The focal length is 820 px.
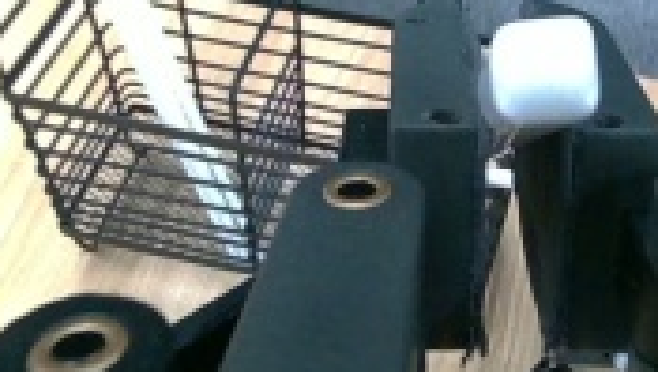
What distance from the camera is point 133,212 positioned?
0.452m

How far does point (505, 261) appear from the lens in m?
0.426

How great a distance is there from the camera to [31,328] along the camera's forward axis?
0.220ft

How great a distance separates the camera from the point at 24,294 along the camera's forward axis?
42.9cm

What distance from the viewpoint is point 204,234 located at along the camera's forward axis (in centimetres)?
43.2

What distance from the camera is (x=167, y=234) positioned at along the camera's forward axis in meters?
0.446

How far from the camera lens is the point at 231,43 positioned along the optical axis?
0.511 meters

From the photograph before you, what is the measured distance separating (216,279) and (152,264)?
34mm

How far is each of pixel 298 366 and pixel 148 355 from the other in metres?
0.013

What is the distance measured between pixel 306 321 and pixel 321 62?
43.8 centimetres

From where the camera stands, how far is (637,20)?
139.7cm

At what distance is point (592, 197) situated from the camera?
84mm

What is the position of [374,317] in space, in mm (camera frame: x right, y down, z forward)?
(4, 10, 62)

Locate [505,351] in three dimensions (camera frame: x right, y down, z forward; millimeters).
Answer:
(86, 79, 399)

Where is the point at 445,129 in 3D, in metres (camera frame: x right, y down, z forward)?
(0.012, -0.006, 0.082)
